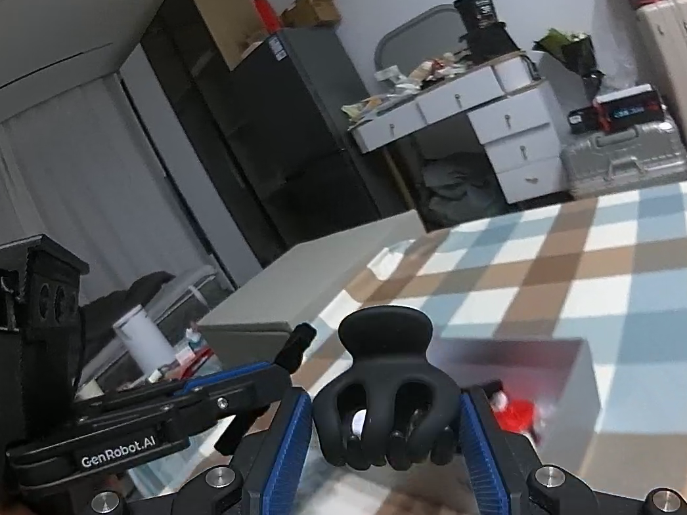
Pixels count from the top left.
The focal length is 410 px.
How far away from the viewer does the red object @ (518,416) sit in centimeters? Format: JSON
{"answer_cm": 25.5}
